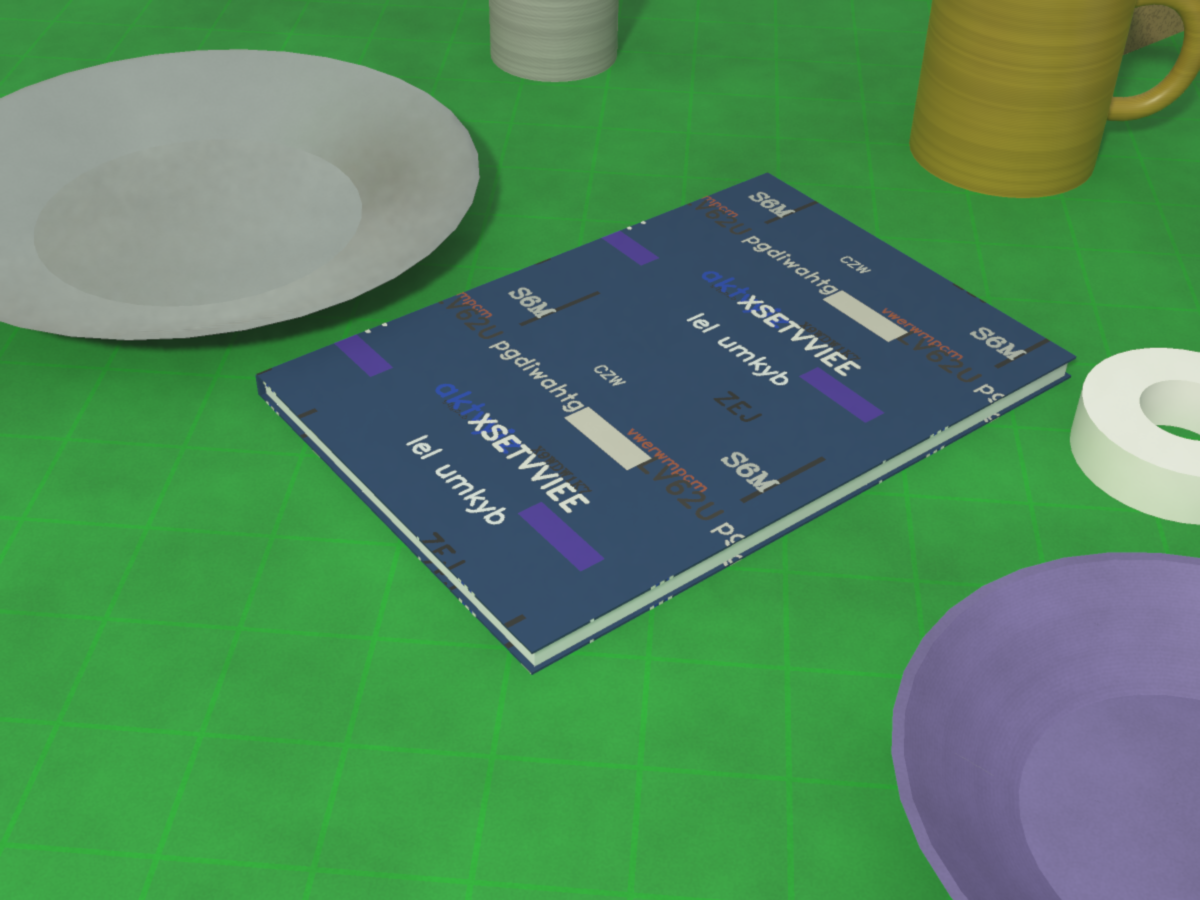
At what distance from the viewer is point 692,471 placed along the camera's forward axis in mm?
482

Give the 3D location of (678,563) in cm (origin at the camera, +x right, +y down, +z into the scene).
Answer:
(2.3, 3.3, 45.0)

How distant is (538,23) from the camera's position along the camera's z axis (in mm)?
691

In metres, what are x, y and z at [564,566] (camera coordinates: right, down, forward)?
(-0.010, 0.034, 0.448)

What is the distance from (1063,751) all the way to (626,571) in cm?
12.9

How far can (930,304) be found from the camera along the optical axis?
1.825 feet

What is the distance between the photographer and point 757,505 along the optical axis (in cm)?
47.0

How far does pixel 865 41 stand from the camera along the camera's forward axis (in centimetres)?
74.8

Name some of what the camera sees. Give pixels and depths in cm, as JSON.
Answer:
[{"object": "plate", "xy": [218, 191], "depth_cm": 61.9}]

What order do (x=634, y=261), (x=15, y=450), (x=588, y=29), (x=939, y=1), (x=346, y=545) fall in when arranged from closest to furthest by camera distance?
1. (x=346, y=545)
2. (x=15, y=450)
3. (x=634, y=261)
4. (x=939, y=1)
5. (x=588, y=29)

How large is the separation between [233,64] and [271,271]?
145mm

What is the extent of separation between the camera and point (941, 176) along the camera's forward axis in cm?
64.5

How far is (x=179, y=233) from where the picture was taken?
1.948ft

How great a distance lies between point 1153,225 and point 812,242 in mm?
146

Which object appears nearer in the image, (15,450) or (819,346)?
(15,450)

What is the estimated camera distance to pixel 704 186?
63.7 cm

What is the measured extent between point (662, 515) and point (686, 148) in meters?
0.247

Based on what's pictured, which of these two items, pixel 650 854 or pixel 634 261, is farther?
pixel 634 261
